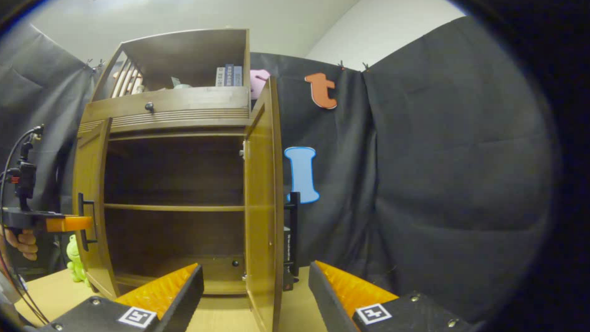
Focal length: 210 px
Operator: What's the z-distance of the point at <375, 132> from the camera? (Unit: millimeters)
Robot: Approximately 1177mm
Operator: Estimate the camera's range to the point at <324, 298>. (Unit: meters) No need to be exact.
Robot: Approximately 0.10m
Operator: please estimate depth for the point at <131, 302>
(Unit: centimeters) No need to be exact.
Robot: Approximately 5cm
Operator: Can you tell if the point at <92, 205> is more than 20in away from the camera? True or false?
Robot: False
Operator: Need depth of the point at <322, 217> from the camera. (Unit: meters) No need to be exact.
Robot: Approximately 1.00m
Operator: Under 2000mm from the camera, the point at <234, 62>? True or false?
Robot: True
